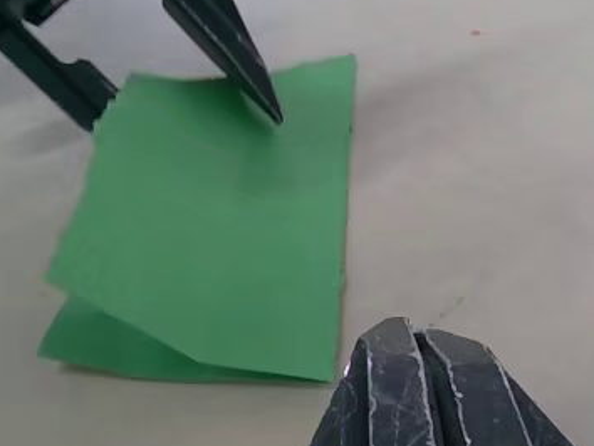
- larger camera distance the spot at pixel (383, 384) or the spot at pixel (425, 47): the spot at pixel (425, 47)
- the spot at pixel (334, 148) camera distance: 215 mm
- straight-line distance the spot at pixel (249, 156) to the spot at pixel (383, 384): 146 mm
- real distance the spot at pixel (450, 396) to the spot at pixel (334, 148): 151 mm
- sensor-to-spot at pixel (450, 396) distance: 71 mm
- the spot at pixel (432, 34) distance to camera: 256 mm
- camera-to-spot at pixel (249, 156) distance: 210 mm
